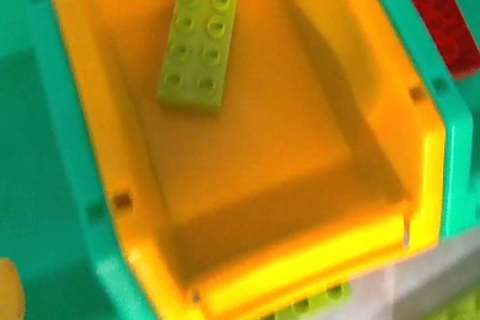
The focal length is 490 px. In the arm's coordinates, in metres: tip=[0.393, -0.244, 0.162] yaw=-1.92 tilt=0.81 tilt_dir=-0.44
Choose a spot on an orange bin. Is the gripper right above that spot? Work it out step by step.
Orange bin: at (289, 259)
Where the gripper would land: (234, 288)
Gap right in the image ≈ 0.022 m
Gap up in the image ≈ 0.011 m
Image right, in the arm's axes = (cos(yaw), sin(yaw)) = (cos(-1.92), sin(-1.92)) = (-0.342, -0.940)
Image up, in the arm's axes = (-sin(yaw), cos(yaw)) = (0.940, -0.342)
Move = gap right × image right + gap up × image up = 0.022 × (-0.342, -0.940) + 0.011 × (0.940, -0.342) = (0.003, -0.024) m
New position = tip + move = (0.393, -0.244) + (0.003, -0.024) = (0.396, -0.268) m
Length of the move = √(0.003² + (-0.024)²) = 0.024 m
Lined up (within 0.02 m)? 0.024 ≥ 0.02, so no
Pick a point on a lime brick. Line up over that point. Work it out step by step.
Lime brick: at (198, 44)
Where the gripper would land: (234, 288)
Gap right in the image ≈ -0.020 m
Gap up in the image ≈ 0.115 m
Image right, in the arm's axes = (cos(yaw), sin(yaw)) = (cos(-1.92), sin(-1.92)) = (-0.342, -0.940)
Image up, in the arm's axes = (-sin(yaw), cos(yaw)) = (0.940, -0.342)
Move = gap right × image right + gap up × image up = -0.020 × (-0.342, -0.940) + 0.115 × (0.940, -0.342) = (0.115, -0.021) m
New position = tip + move = (0.393, -0.244) + (0.115, -0.021) = (0.508, -0.265) m
Length of the move = √(0.115² + (-0.021)²) = 0.117 m
Lined up before moving (within 0.02 m)? 0.117 ≥ 0.02, so no
